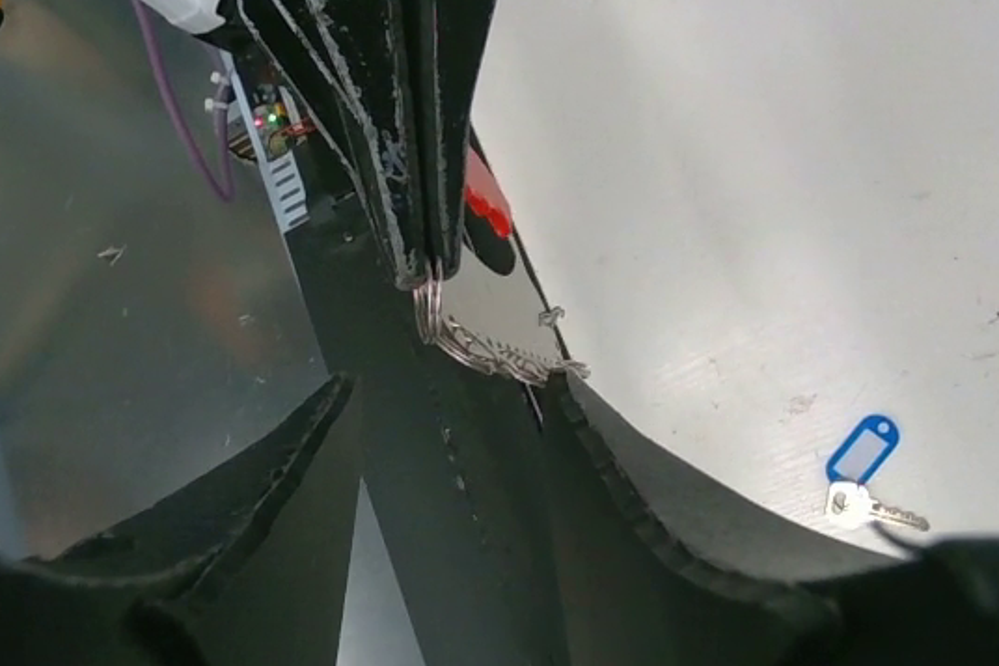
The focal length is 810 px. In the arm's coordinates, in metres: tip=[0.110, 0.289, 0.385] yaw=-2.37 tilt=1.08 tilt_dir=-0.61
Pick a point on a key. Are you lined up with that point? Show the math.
Key: at (854, 506)
Where the gripper would land if it went straight down: (656, 406)
Gap right in the picture: about 0.107 m
Gap up in the picture: about -0.057 m
Picture right, in the arm's axes = (cos(yaw), sin(yaw)) = (cos(-2.37), sin(-2.37)) = (-0.717, -0.697)
Picture up, in the arm's axes = (-sin(yaw), cos(yaw)) = (0.697, -0.717)
Move = gap right * picture right + gap up * picture up = 0.107 * (-0.717, -0.697) + (-0.057) * (0.697, -0.717) = (-0.116, -0.034) m
Goal = tip + move = (0.110, 0.289) + (-0.116, -0.034) = (-0.006, 0.255) m
Distance to move = sqrt((-0.116)^2 + (-0.034)^2) = 0.121 m
Lined up (within 0.02 m)? 0.121 >= 0.02, so no
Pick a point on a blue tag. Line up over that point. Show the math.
Blue tag: at (865, 450)
Where the gripper would land if it went straight down: (656, 406)
Gap right in the picture: about 0.115 m
Gap up in the picture: about -0.025 m
Picture right, in the arm's axes = (cos(yaw), sin(yaw)) = (cos(-2.37), sin(-2.37)) = (-0.717, -0.697)
Picture up, in the arm's axes = (-sin(yaw), cos(yaw)) = (0.697, -0.717)
Move = gap right * picture right + gap up * picture up = 0.115 * (-0.717, -0.697) + (-0.025) * (0.697, -0.717) = (-0.100, -0.062) m
Goal = tip + move = (0.110, 0.289) + (-0.100, -0.062) = (0.010, 0.227) m
Distance to move = sqrt((-0.100)^2 + (-0.062)^2) = 0.118 m
Lined up to begin with (within 0.02 m)? 0.118 >= 0.02, so no
